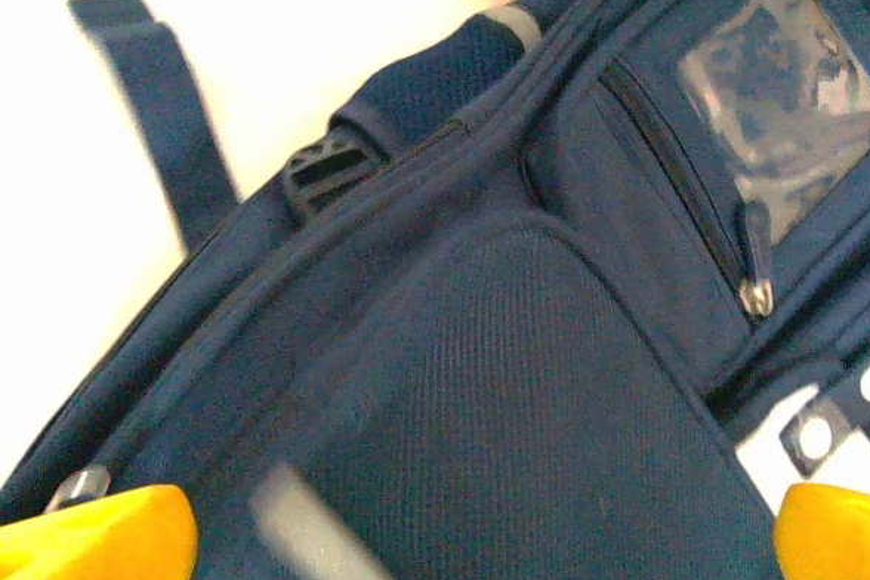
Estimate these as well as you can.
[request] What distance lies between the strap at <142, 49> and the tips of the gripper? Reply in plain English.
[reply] Distance from the fingertips to the strap at <142, 49>: 21.5cm.
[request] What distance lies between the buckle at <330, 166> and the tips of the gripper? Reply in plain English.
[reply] Distance from the fingertips to the buckle at <330, 166>: 11.0cm.
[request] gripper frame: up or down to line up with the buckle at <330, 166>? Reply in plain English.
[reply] Shift up.
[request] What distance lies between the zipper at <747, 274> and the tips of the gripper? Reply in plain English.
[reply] Distance from the fingertips to the zipper at <747, 274>: 15.3cm.
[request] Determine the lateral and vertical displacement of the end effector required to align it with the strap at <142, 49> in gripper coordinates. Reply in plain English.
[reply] Shift 12.7cm to the left and 5.9cm up.
